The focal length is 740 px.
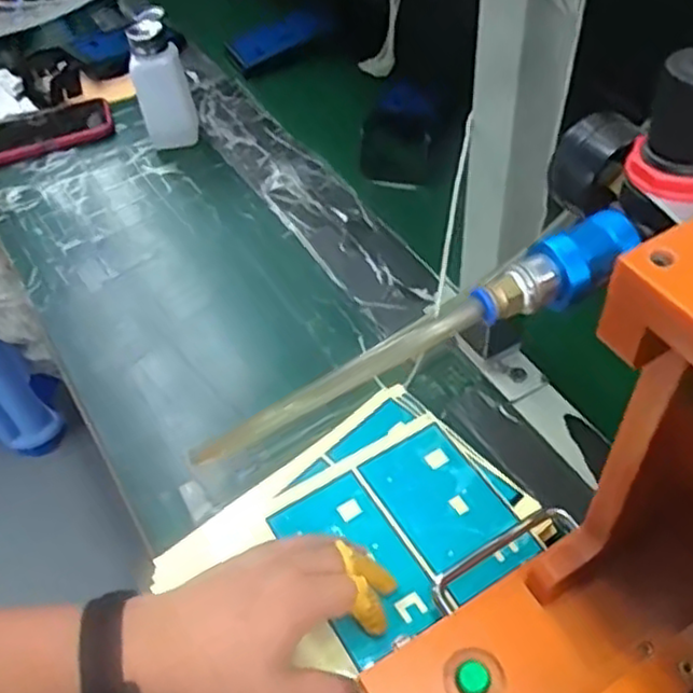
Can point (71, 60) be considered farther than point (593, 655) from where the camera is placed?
Yes

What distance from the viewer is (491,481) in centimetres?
52.8

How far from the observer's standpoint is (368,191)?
0.893 m

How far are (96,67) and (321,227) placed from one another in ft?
1.457

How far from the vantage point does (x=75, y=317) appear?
721mm

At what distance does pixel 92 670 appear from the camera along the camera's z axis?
381mm

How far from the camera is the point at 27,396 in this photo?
1.470 meters

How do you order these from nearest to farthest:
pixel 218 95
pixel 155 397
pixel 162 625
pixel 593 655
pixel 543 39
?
pixel 593 655, pixel 162 625, pixel 543 39, pixel 155 397, pixel 218 95

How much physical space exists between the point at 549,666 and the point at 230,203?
23.00 inches

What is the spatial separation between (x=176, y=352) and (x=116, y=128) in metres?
0.381

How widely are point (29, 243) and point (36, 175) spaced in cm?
10.7

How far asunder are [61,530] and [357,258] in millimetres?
1289

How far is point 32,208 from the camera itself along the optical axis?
2.753ft

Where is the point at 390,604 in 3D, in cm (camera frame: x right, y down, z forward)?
(2.8, 16.5, 46.9)

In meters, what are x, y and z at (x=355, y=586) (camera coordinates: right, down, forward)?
(0.005, 0.139, 0.424)

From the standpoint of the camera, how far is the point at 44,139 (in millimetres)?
900

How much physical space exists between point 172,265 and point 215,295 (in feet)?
0.246

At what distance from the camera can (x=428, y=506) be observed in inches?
20.28

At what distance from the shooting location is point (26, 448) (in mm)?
1489

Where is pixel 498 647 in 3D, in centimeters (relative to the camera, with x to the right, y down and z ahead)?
(7.7, 15.2, 36.8)

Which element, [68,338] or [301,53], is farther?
[301,53]

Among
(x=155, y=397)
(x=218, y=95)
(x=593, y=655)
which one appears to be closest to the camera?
(x=593, y=655)

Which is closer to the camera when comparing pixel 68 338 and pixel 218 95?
pixel 68 338
